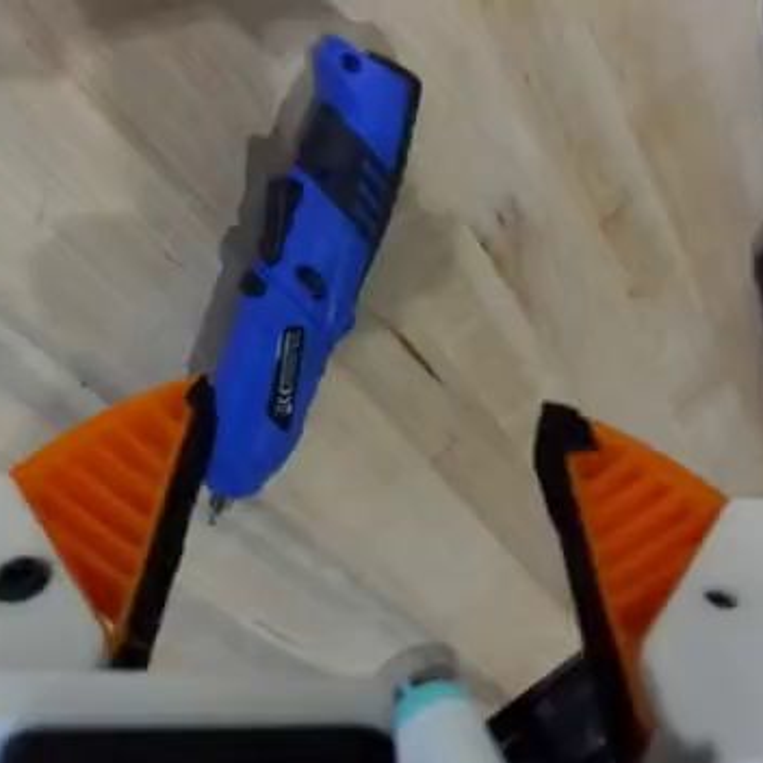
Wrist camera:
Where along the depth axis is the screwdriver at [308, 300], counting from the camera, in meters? 0.320
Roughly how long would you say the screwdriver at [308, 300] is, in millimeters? 199
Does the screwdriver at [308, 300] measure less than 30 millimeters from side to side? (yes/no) No.
